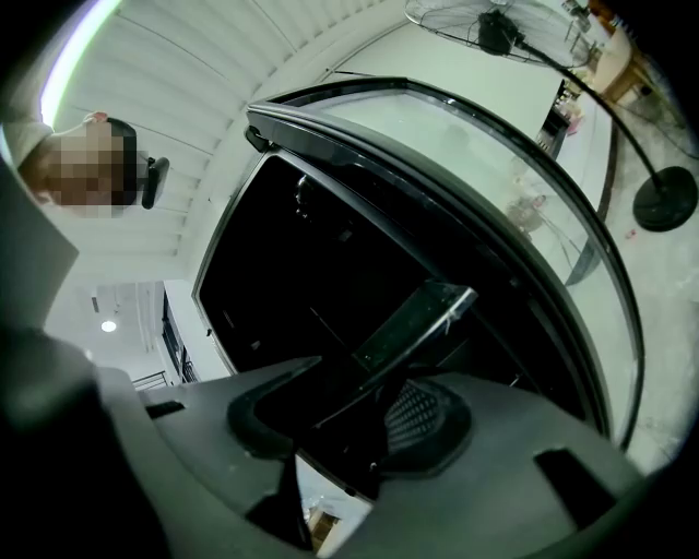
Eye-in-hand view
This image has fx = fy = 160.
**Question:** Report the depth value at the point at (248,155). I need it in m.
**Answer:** 1.31 metres.

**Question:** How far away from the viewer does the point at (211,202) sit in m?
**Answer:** 1.37 metres.

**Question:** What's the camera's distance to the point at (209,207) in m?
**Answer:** 1.39 metres.

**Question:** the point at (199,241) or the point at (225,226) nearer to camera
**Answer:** The point at (225,226).

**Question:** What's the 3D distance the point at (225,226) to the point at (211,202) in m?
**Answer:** 1.84 metres.

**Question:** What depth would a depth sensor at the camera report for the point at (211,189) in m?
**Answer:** 1.30 metres.

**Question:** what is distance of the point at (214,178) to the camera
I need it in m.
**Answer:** 1.26 metres.

